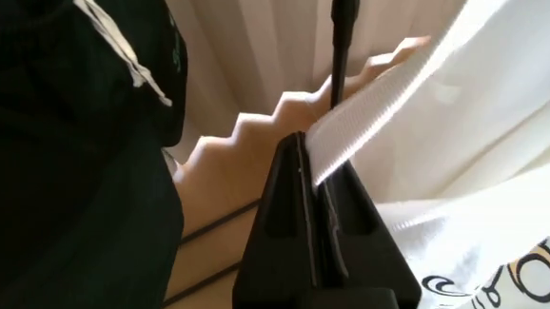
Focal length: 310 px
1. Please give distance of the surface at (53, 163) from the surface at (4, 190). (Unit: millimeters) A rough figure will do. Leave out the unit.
38
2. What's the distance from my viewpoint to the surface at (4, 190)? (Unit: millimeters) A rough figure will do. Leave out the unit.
217
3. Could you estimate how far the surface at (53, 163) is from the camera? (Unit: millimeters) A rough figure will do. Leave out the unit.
247
